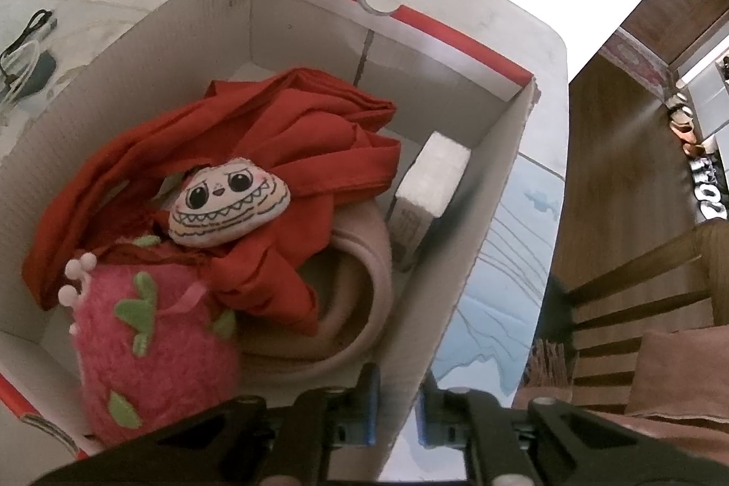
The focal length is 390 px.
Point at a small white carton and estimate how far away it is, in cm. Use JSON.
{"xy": [429, 183], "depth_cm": 18.6}
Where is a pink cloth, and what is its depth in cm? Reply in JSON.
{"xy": [703, 368], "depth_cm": 36.5}
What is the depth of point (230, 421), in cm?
7.2
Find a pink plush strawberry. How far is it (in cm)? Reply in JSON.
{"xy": [153, 337], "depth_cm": 11.5}
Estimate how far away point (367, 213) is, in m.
0.194
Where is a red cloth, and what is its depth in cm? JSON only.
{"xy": [280, 141], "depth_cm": 17.2}
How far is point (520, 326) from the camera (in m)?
0.273
